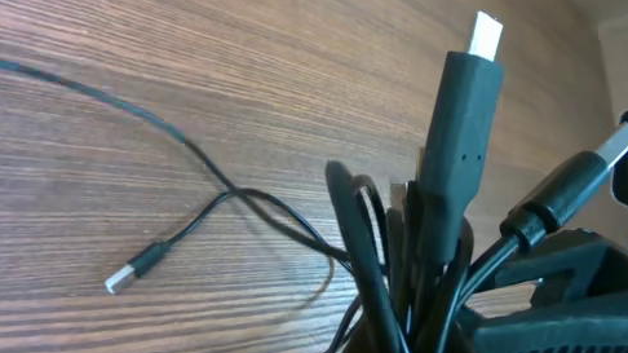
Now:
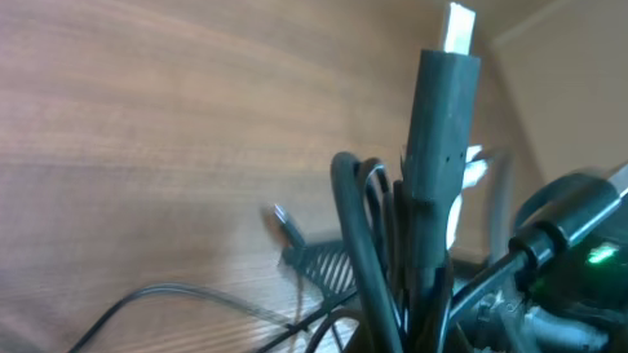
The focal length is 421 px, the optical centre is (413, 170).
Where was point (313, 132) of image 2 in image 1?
[417, 93]
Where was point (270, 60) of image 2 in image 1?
[386, 7]
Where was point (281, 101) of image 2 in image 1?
[391, 54]
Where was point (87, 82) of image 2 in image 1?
[214, 5]
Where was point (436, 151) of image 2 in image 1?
moved
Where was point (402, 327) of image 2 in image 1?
on the gripper
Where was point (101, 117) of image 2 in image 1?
[223, 45]
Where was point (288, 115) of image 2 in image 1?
[397, 71]
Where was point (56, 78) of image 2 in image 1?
out of view
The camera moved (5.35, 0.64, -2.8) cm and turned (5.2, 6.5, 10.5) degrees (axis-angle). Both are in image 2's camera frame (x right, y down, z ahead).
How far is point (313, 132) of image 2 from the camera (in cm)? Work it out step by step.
Match in image 1: (417, 93)
Lens distortion: small
Without the rotation = (417, 93) rotated by (-5.2, -6.5, -10.5) degrees = (359, 136)
Disparity in x = 359 - 313 = 46 px
Pixels from centre = 359 - 413 = -54 px
Depth = (focal length * move right - pixels from centre * move ahead) / disparity = (421 * 5.35 - (-54) * (-2.8)) / 46 = (2252.35 - 151.2) / 46 = 2101.15 / 46 = 45.7 cm
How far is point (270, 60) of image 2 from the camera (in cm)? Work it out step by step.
Match in image 1: (386, 7)
Lens distortion: small
Without the rotation = (386, 7) rotated by (-5.2, -6.5, -10.5) degrees = (314, 59)
Disparity in x = 314 - 270 = 44 px
Pixels from centre = 314 - 413 = -99 px
Depth = (focal length * move right - pixels from centre * move ahead) / disparity = (421 * 5.35 - (-99) * (-2.8)) / 44 = (2252.35 - 277.2) / 44 = 1975.15 / 44 = 44.9 cm
